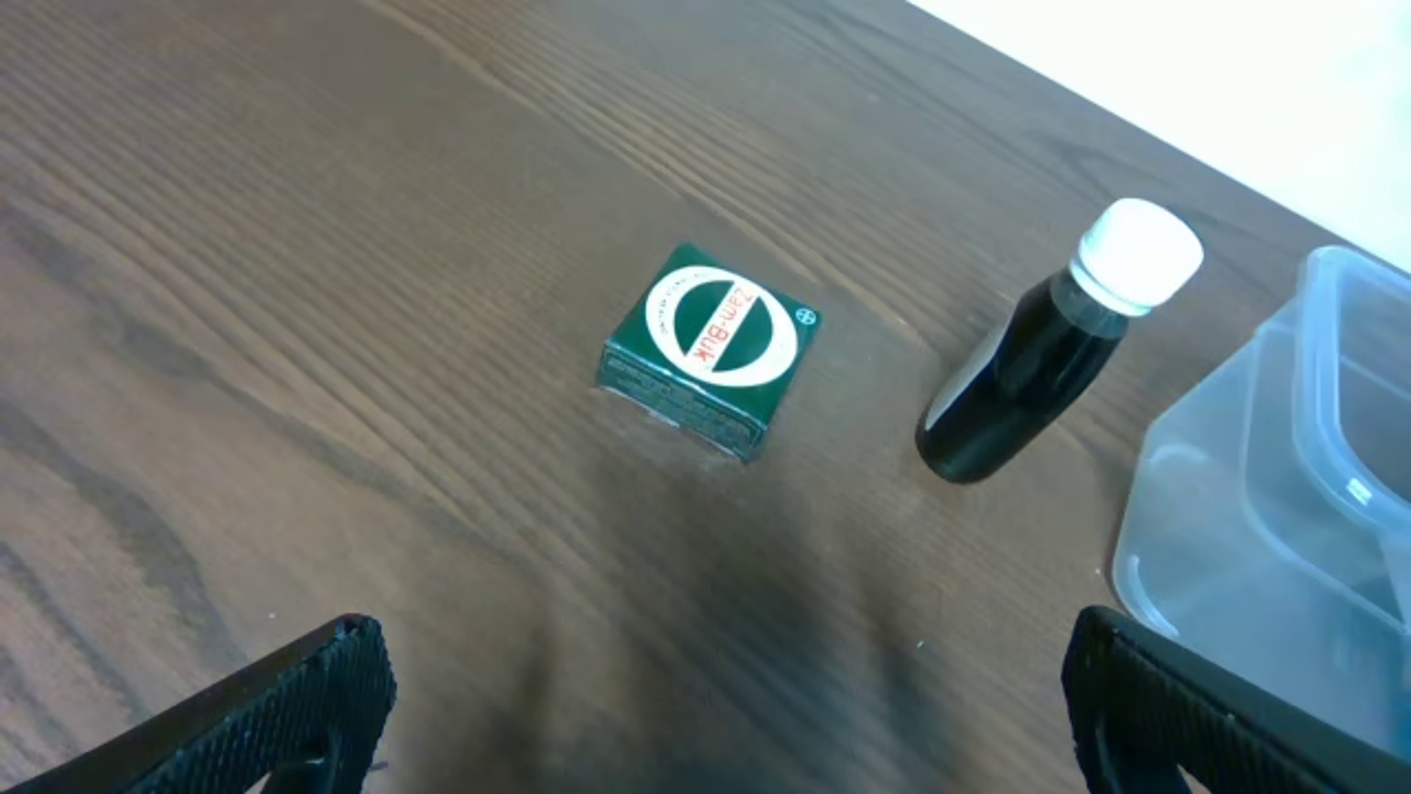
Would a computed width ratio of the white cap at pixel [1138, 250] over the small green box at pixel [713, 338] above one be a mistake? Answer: yes
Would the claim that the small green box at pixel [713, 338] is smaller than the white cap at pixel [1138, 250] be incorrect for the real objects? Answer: yes
